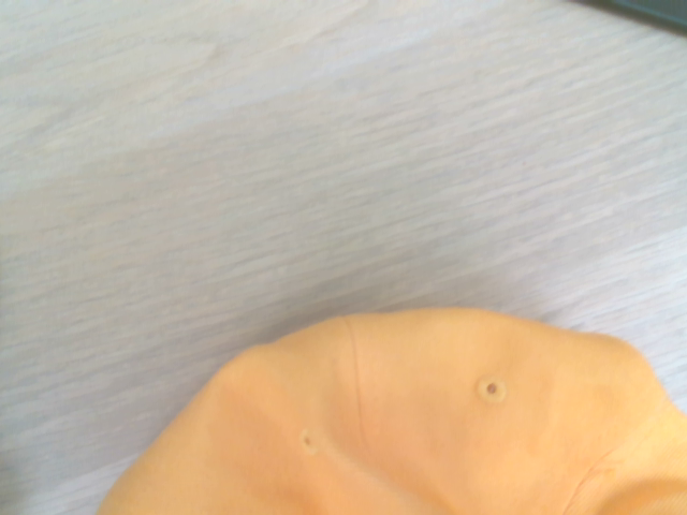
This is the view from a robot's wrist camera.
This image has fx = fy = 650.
The depth of point column 87, row 205 is 0.226 m.
The camera sees point column 415, row 76 at a depth of 0.229 m.
Point column 668, row 173 and point column 170, row 68 sit about 0.177 m from each other.
Point column 106, row 393 lies at roughly 0.225 m from the camera.
Point column 668, row 173 sits 0.230 m from the camera.
